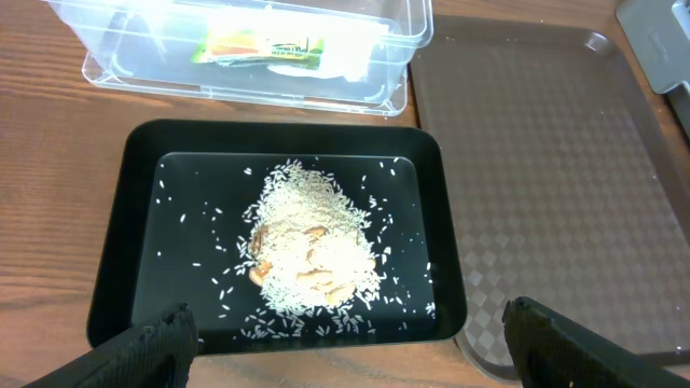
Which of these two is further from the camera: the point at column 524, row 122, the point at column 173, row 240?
The point at column 524, row 122.
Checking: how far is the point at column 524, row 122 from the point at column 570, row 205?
106 mm.
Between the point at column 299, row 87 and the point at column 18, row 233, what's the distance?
271 mm.
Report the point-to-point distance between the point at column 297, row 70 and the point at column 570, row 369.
323 mm.
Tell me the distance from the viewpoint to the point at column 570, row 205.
367 mm.
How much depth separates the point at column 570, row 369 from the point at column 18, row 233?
216 mm.
